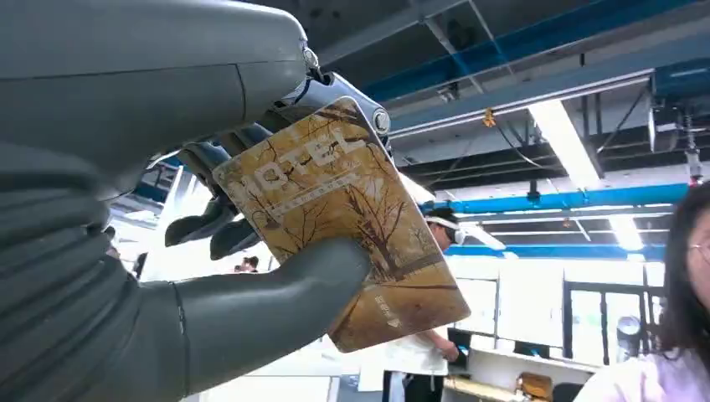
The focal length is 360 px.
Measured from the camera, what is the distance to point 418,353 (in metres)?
1.662
